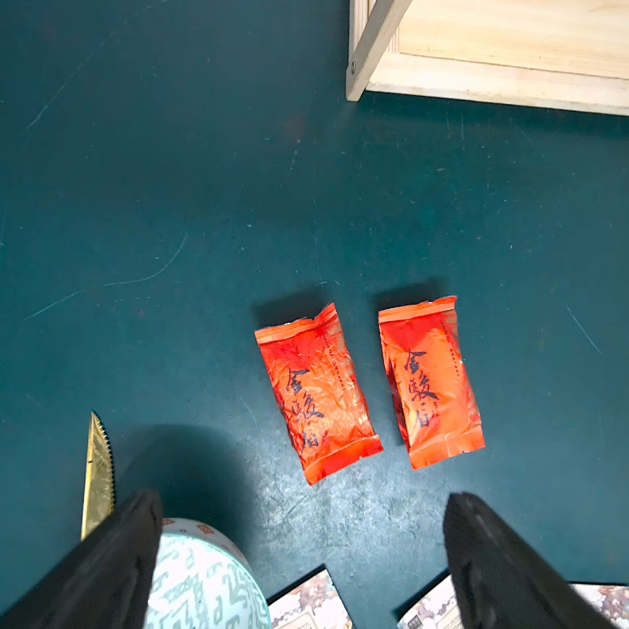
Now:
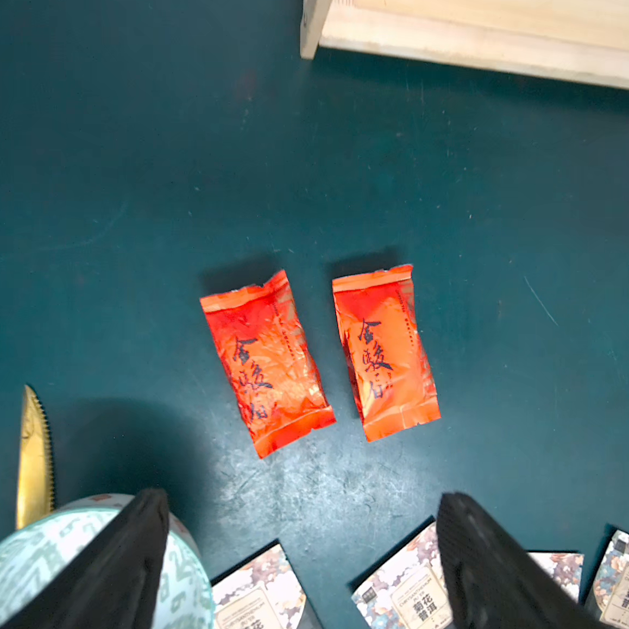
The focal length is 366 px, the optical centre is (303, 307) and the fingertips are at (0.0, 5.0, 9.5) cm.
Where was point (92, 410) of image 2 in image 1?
[150, 436]
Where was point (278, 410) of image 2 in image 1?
[328, 439]
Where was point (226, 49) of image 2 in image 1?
[277, 96]
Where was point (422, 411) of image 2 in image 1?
[467, 439]
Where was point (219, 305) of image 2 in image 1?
[272, 337]
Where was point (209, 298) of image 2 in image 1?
[263, 330]
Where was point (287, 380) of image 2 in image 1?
[337, 409]
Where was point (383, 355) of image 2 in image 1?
[429, 384]
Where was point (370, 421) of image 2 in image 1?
[416, 449]
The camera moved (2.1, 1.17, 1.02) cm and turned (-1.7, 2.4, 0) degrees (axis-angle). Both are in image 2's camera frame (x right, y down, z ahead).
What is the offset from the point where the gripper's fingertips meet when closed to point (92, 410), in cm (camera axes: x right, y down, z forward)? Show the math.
Same point in image 1: (150, 436)
Lens distortion: small
With the camera's turn undone = (150, 436) rotated by (1.7, -2.4, 0) degrees = (133, 426)
Disparity in x = 133 - 92 = 41 px
Pixels from centre = 133 - 303 = -170 px
Depth = (focal length * move right - pixels from centre * move ahead) / disparity = (366 * 2.1 - (-170) * 1.02) / 41 = (768.6 - (-173.4)) / 41 = 942 / 41 = 23.0 cm
Right of the camera ≈ -13.3 cm
Down from the camera ≈ 6.1 cm
From the fingertips = (right, down, depth) - fingertips = (-13.3, 6.1, 23.0) - (0.0, 5.0, 9.5) = (-13.3, 1.1, 13.5) cm
Is that point where the fingertips would close? no
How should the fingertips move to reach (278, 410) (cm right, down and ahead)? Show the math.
Same point in image 1: (328, 439)
Lens distortion: small
With the camera's turn undone = (328, 439) rotated by (1.7, -2.4, 0) degrees = (312, 427)
Disparity in x = 312 - 278 = 34 px
Pixels from centre = 312 - 303 = 9 px
Depth = (focal length * move right - pixels from centre * move ahead) / disparity = (366 * 2.1 - 9 * 1.02) / 34 = (768.6 - 9.18) / 34 = 759.42 / 34 = 22.3 cm
Right of the camera ≈ -1.5 cm
Down from the camera ≈ 5.9 cm
From the fingertips = (right, down, depth) - fingertips = (-1.5, 5.9, 22.3) - (0.0, 5.0, 9.5) = (-1.5, 0.9, 12.8) cm
Is that point where the fingertips would close? no
